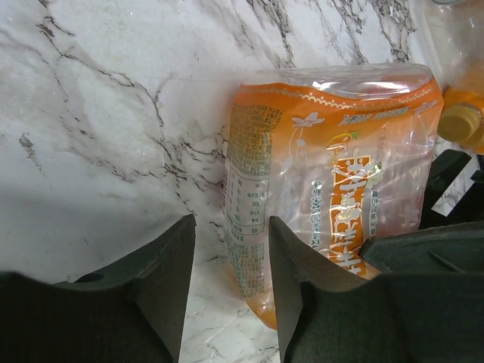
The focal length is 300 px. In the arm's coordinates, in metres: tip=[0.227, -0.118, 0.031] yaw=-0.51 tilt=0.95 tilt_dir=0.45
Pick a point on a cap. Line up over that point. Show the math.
Cap: pixel (459, 122)
Going straight down, the gripper lands at: (231, 222)
Offset right in the picture ~ 0.319 m
Offset up in the picture ~ 0.064 m
Picture right, in the arm's axes = (cos(yaw), sin(yaw)) = (cos(-0.51), sin(-0.51)) = (0.873, -0.488)
Picture up, in the arm's axes = (-sin(yaw), cos(yaw)) = (0.488, 0.873)
Move = offset right * picture right + offset up * picture up = 0.319 * (0.873, -0.488) + 0.064 * (0.488, 0.873) = (0.310, -0.100) m
Goal = tip + move = (0.227, -0.118) + (0.310, -0.100) = (0.537, -0.218) m
Length of the move = sqrt(0.310**2 + (-0.100)**2) = 0.326 m
Lined up before moving (within 0.02 m)? 0.326 >= 0.02, so no
